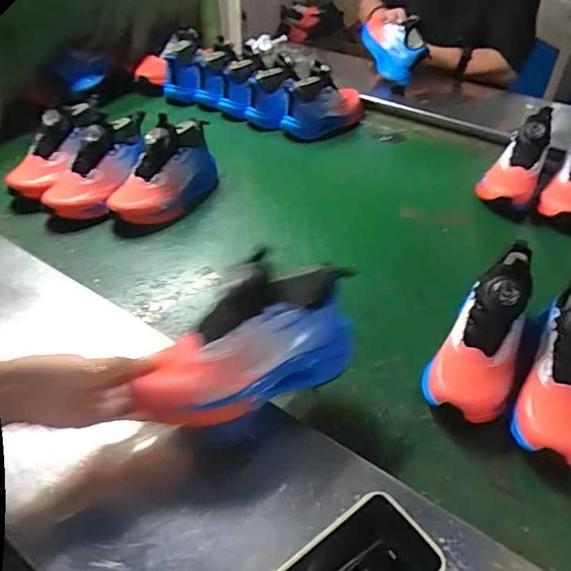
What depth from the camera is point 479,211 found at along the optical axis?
84.5 centimetres

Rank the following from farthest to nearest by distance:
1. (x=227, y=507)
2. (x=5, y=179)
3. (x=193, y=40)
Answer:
(x=193, y=40) → (x=5, y=179) → (x=227, y=507)

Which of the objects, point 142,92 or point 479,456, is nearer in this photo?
point 479,456

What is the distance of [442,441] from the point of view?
523 millimetres

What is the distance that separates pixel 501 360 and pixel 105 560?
0.426 metres

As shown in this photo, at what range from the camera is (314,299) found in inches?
19.30

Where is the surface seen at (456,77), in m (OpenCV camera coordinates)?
(0.414, -0.505, 1.204)

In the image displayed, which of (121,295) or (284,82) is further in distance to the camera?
(284,82)

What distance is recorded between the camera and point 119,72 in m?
1.104

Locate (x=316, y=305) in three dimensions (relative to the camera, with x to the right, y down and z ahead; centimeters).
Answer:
(3.0, 1.9, 48.2)

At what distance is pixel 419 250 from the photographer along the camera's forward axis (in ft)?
2.453

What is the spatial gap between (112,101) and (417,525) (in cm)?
105.4

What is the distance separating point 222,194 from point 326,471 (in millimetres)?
543

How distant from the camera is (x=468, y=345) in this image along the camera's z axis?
54.5 centimetres

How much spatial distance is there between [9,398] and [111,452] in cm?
11.6

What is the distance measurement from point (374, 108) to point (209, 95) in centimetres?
36.2

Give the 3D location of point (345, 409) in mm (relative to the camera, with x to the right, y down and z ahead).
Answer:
(66, 134, 539)

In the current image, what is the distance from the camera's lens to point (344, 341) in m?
0.499

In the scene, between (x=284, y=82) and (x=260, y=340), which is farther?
(x=284, y=82)

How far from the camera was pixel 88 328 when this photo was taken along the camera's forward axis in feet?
2.007

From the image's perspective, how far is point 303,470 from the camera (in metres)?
0.462

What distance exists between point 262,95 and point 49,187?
47.4 cm

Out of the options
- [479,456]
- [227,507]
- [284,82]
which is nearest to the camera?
[227,507]
